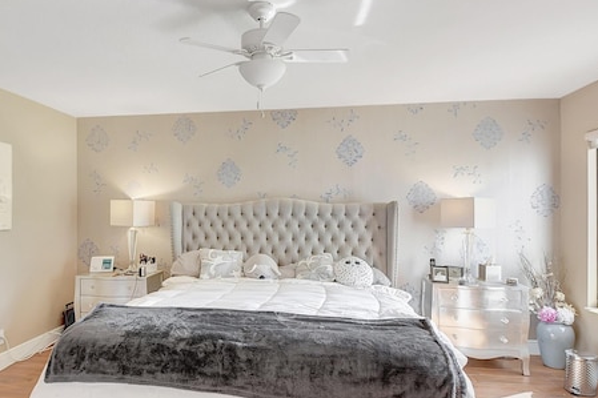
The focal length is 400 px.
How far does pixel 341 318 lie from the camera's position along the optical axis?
2.30 m

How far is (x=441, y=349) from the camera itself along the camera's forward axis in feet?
6.34

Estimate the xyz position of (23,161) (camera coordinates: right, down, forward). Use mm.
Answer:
(-2680, -363, 3660)

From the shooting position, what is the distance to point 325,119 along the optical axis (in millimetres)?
4435

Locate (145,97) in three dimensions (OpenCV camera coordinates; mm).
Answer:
(-1521, -994, 3887)

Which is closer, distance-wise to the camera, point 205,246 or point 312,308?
point 312,308

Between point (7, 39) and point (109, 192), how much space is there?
2.30 metres

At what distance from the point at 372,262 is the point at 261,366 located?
2.56 m

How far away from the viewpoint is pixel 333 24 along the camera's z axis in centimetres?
253

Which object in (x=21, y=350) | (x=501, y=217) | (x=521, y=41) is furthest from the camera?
(x=501, y=217)

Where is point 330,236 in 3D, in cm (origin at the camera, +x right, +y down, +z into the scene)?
(32, 40, 422)

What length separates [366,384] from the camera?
5.77ft

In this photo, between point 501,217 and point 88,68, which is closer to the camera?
point 88,68

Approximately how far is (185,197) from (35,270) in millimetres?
1719

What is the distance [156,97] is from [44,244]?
76.4 inches

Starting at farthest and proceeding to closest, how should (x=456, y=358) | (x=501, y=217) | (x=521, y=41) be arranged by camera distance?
(x=501, y=217), (x=521, y=41), (x=456, y=358)

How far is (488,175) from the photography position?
4.34 metres

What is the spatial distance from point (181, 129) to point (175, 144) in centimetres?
18

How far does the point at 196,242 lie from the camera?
4.32 meters

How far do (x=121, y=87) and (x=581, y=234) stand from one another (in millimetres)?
4371

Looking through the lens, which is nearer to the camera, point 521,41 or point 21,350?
point 521,41

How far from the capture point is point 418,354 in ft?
6.07

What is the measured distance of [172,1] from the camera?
217cm
